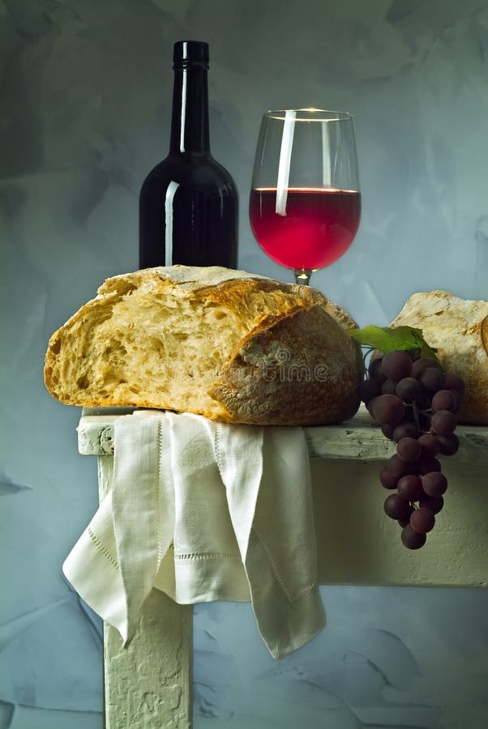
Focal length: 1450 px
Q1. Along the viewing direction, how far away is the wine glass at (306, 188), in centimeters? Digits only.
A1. 113.5

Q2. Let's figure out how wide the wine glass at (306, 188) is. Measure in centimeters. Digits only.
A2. 8.4

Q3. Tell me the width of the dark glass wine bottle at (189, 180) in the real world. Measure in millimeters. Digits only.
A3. 71

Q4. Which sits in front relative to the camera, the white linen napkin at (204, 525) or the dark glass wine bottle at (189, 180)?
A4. white linen napkin

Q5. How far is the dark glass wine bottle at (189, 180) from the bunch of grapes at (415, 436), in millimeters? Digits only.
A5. 308

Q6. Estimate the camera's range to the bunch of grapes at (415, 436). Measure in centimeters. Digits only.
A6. 96.5

